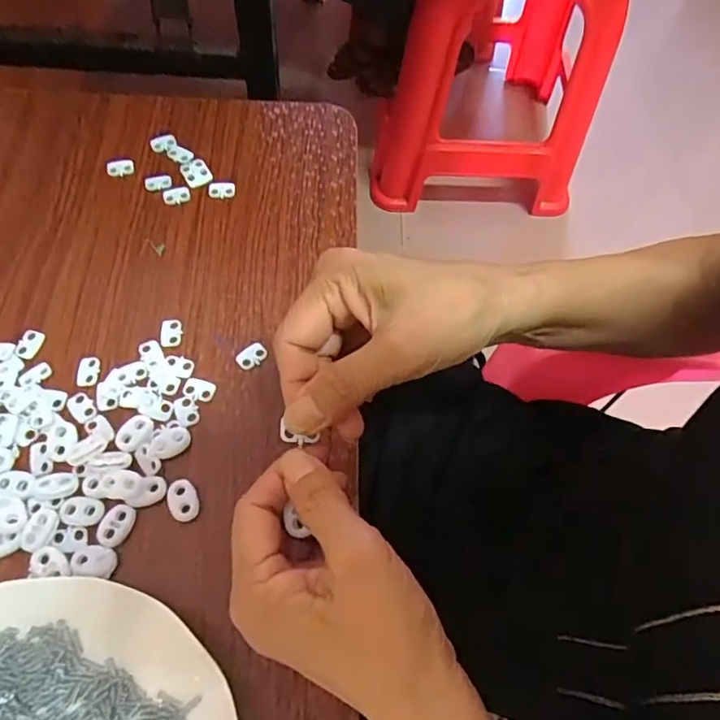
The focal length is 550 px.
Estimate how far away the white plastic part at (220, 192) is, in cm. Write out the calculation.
Endpoints: (208, 190), (235, 190)
True size ≈ 2.0 cm
Size in pixels = 235 - 208 = 27 px
Distance from the camera = focal length × true size / size in pixels = 550 × 2.0 / 27 = 40.7 cm
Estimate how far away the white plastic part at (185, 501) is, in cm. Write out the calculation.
Endpoints: (183, 478), (183, 523)
True size ≈ 2.4 cm
Size in pixels = 523 - 478 = 45 px
Distance from the camera = focal length × true size / size in pixels = 550 × 2.4 / 45 = 29.3 cm
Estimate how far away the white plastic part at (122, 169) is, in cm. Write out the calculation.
Endpoints: (106, 170), (134, 166)
True size ≈ 2.1 cm
Size in pixels = √((134 - 106)² + (170 - 166)²) = 28 px
Distance from the camera = focal length × true size / size in pixels = 550 × 2.1 / 28 = 41.2 cm
